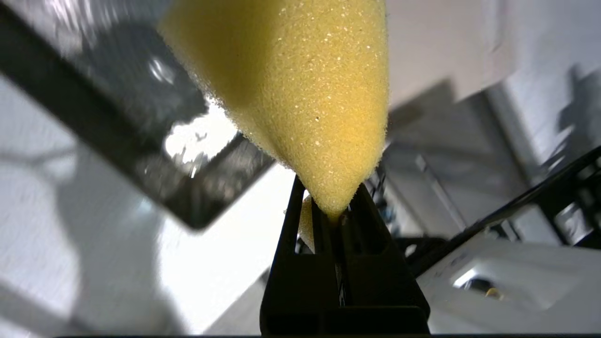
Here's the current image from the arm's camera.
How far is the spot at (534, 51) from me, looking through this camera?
~20.1in

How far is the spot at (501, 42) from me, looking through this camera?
~18.8in

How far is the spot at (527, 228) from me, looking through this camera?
~19.2in

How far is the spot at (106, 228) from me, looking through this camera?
~13.0in

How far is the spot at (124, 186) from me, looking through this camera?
~13.1in

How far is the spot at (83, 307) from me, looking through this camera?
~13.3in

